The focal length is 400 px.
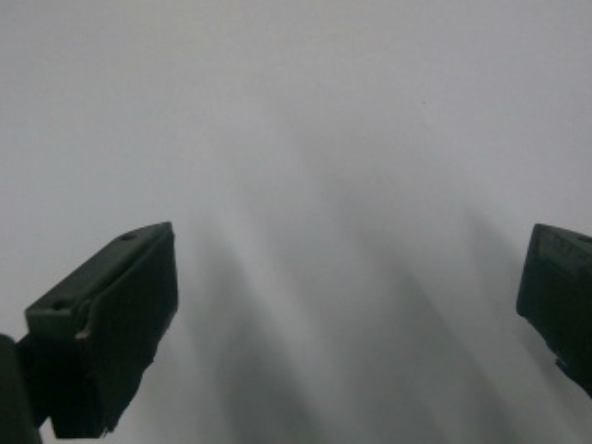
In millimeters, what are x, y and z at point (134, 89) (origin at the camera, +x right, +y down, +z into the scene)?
(-65, -53, 164)

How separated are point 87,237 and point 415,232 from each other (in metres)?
0.11

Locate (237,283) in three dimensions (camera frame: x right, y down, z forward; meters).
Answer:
(-0.018, 0.020, 0.128)

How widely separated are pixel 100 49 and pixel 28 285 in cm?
10.4

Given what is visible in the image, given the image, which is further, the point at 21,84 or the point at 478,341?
the point at 21,84

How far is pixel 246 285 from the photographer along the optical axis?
0.419ft

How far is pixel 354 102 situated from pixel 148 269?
11.0 centimetres

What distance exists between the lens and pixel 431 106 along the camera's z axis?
156mm

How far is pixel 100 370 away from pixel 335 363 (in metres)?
0.07

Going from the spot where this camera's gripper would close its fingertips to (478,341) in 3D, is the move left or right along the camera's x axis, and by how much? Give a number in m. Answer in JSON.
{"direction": "right", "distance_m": 0.043}

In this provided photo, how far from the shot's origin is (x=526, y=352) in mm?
116

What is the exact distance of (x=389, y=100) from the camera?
157 mm

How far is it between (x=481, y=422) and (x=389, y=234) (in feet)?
0.20

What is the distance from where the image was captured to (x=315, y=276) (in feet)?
0.42

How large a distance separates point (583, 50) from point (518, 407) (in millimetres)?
150

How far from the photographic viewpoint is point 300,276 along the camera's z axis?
12.8cm

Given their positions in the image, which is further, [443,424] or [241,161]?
[241,161]

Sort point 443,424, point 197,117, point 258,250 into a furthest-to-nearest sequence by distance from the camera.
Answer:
point 197,117 → point 258,250 → point 443,424

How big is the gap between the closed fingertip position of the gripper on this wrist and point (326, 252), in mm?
20

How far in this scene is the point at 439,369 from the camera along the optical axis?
0.12 metres

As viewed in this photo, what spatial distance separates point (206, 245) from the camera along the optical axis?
13.4 centimetres

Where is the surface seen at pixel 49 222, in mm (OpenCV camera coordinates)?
(-84, 0, 139)

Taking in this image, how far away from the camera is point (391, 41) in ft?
0.56

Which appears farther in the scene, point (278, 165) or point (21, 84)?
point (21, 84)

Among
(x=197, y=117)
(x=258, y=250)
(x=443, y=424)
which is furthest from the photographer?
(x=197, y=117)

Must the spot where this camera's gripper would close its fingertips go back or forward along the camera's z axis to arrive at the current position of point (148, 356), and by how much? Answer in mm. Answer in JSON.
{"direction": "back", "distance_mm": 33}

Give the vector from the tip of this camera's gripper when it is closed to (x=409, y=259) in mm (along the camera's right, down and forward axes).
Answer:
(25, 6, 17)
